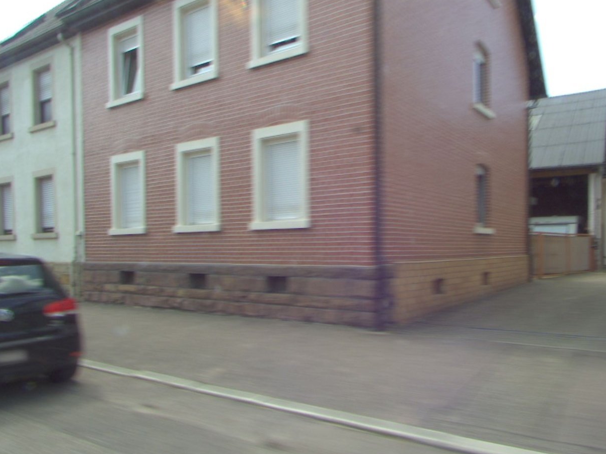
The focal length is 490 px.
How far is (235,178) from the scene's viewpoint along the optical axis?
1012 centimetres

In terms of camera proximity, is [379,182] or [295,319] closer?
[379,182]

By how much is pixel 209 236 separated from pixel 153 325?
214 cm

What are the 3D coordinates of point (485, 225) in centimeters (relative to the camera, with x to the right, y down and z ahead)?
(487, -4, 1268)

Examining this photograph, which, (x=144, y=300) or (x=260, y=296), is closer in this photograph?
(x=260, y=296)

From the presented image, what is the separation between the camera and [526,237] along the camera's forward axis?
15.5 m

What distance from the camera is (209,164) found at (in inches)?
429

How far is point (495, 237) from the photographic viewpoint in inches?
511

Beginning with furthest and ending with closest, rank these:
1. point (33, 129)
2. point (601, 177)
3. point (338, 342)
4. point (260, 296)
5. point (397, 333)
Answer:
point (601, 177)
point (33, 129)
point (260, 296)
point (397, 333)
point (338, 342)

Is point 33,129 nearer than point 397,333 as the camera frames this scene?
No

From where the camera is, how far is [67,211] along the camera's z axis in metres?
14.3

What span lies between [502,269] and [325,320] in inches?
274

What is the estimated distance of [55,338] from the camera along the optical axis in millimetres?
5446

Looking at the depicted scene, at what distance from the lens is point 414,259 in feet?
29.9

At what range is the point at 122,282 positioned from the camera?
41.4ft

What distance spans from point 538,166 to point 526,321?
14534 mm

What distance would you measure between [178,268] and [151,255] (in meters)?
1.10

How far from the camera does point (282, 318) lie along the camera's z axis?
9170mm

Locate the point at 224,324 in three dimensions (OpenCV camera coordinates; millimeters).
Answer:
(-1384, 1699, 9074)

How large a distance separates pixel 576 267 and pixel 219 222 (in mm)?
14979

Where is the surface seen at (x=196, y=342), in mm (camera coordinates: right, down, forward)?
(-1582, 1672, 7642)

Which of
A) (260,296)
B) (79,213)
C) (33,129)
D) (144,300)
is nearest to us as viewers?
(260,296)

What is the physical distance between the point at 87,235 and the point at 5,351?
8.99 metres
